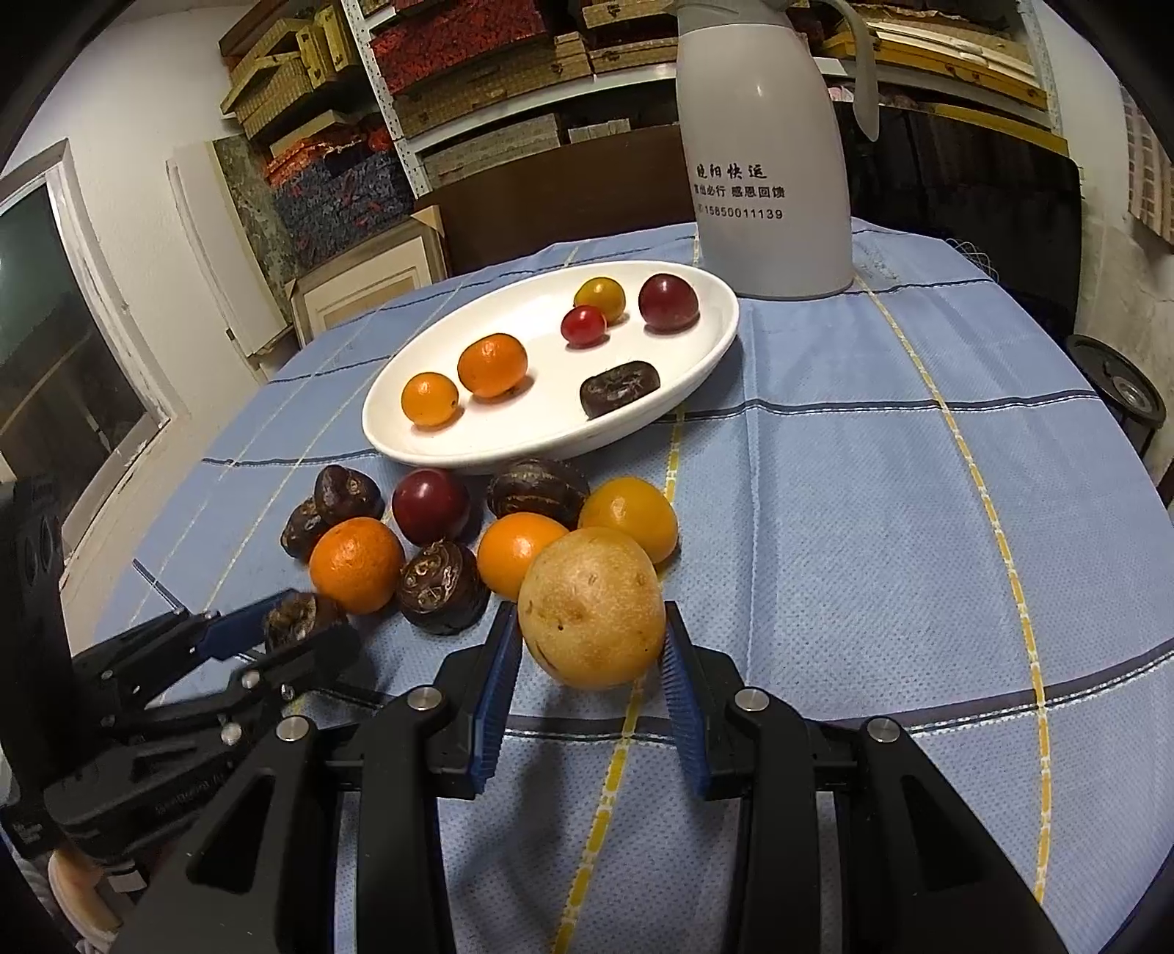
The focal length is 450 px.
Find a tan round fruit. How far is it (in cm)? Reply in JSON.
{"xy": [588, 601], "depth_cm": 10.1}
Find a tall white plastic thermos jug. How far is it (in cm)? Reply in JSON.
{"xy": [764, 153], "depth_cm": 23.3}
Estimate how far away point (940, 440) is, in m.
0.176
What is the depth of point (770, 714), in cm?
7.2
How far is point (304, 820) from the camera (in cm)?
4.6
